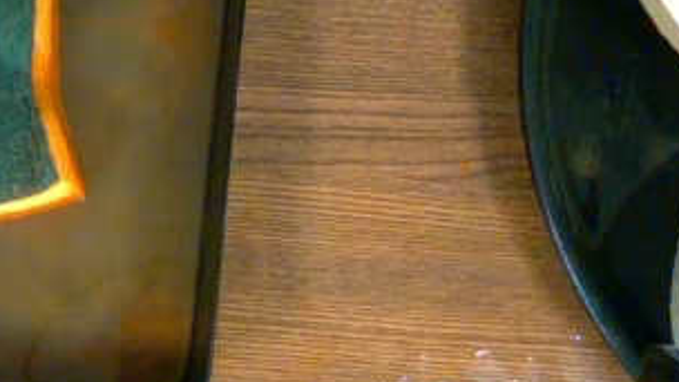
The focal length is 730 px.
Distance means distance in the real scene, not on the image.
* **direct distance the point at (x=367, y=316)–the point at (x=577, y=48):** 14.3 cm.
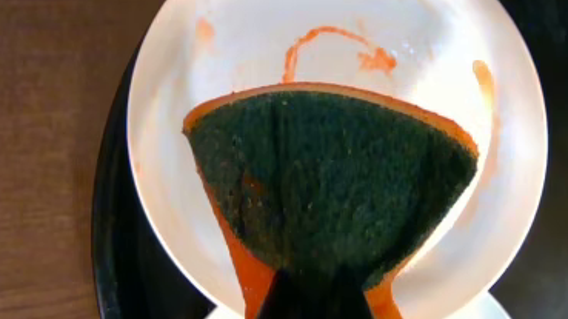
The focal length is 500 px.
* **direct distance the point at (x=37, y=87)–the point at (x=484, y=285):** 22.4 cm.
